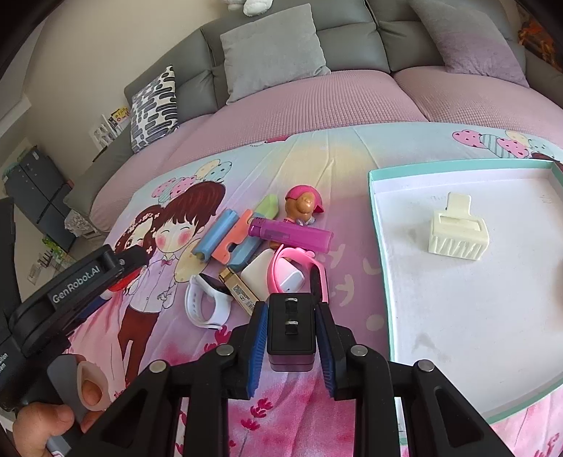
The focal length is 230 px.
Input: closer one? the point at (151, 294) / the point at (215, 332)
Output: the point at (215, 332)
Input: At what distance from the camera does the point at (312, 250) appear? [centimetres]
Output: 19.0 centimeters
Input: Given the point at (221, 321) and the point at (308, 394), return the one farther from the camera.
Output: the point at (221, 321)
Input: Give the depth of the point at (467, 308) relative to the camera. [centimetres]
Output: 11.9 centimeters
Input: Find the depth of the point at (229, 347). [centimetres]
Output: 7.6 centimeters
Input: how far the point at (467, 308) from the point at (312, 250)
[centimetres]
Output: 14.1 centimeters
